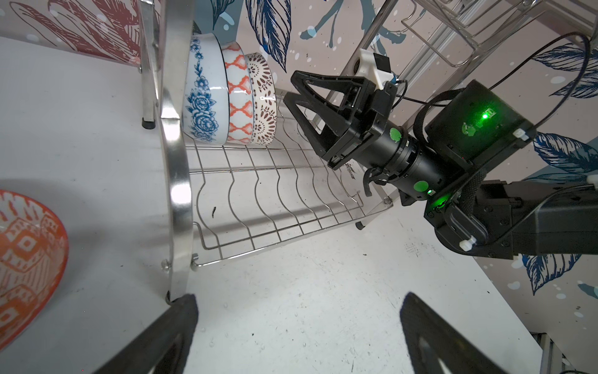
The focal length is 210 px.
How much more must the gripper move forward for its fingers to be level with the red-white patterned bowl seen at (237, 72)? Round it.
19cm

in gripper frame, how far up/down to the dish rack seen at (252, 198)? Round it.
Down: 8cm

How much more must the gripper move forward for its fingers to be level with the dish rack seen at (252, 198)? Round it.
22cm

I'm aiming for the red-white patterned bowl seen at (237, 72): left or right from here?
Left

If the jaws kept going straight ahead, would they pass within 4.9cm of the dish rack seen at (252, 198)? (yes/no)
No

